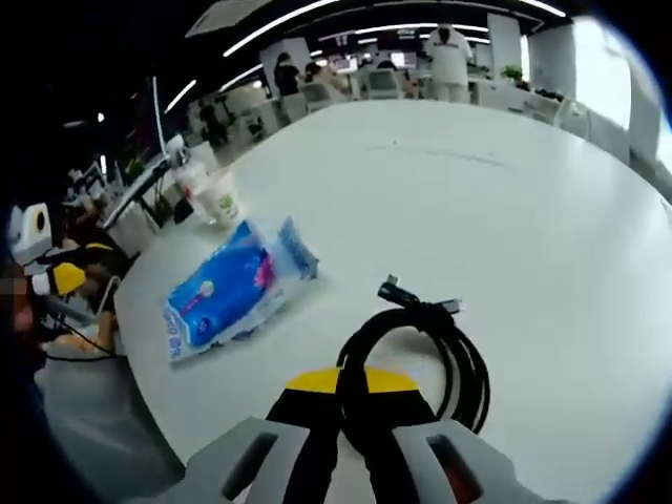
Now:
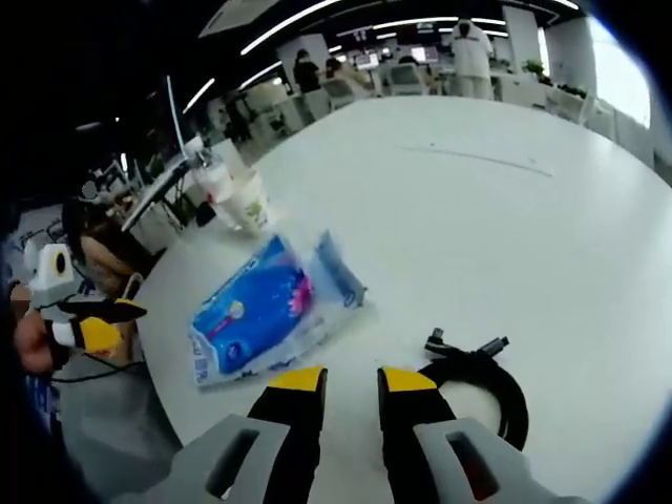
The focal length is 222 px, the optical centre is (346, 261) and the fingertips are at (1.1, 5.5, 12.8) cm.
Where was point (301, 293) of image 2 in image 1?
[264, 270]
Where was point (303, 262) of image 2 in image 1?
[267, 244]
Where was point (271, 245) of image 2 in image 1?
[239, 229]
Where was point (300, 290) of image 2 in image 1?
[263, 267]
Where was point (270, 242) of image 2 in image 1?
[238, 226]
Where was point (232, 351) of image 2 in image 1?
[202, 325]
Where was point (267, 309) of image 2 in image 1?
[234, 286]
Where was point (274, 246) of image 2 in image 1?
[242, 230]
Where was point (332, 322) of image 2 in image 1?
[290, 293]
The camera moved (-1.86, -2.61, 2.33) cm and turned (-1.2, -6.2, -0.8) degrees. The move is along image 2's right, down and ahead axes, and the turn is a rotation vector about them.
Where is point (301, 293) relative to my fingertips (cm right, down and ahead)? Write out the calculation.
In image 1: (264, 270)
Lens distortion: small
With the camera's turn undone = (264, 270) rotated by (1.2, 6.2, 0.8) degrees = (290, 264)
Disparity in y = 264 - 293 = -29 px
Pixels from centre = 264 - 261 = 3 px
Depth = (focal length * move down - pixels from centre * move ahead) / disparity = (222 * (-2.61) - 3 * 2.33) / (-29) = (-579.42 - 6.99) / (-29) = -586.41 / (-29) = 20.2 cm
Right of the camera = (x - centre x) * depth / focal length = (301 - 346) * 20.2 / 222 = -4.1 cm
Down from the camera = (y - centre y) * depth / focal length = (293 - 261) * 20.2 / 222 = 2.9 cm
Offset = (right, down, depth) - fingertips = (-4.1, 2.9, 20.2) - (1.1, 5.5, 12.8) = (-5.2, -2.6, 7.4) cm
Between the fingers? no
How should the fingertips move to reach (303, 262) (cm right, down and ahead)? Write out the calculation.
In image 1: (267, 244)
Lens distortion: small
With the camera's turn undone = (267, 244) rotated by (1.2, 6.2, 0.8) degrees = (293, 239)
Disparity in y = 239 - 262 = -23 px
Pixels from centre = 239 - 261 = -22 px
Depth = (focal length * move down - pixels from centre * move ahead) / disparity = (222 * (-2.61) - (-22) * 2.33) / (-23) = (-579.42 - (-51.26)) / (-23) = -528.16 / (-23) = 23.0 cm
Right of the camera = (x - centre x) * depth / focal length = (303 - 346) * 23.0 / 222 = -4.5 cm
Down from the camera = (y - centre y) * depth / focal length = (262 - 261) * 23.0 / 222 = 0.1 cm
Offset = (right, down, depth) - fingertips = (-4.5, 0.1, 23.0) - (1.1, 5.5, 12.8) = (-5.6, -5.4, 10.2) cm
Between the fingers? no
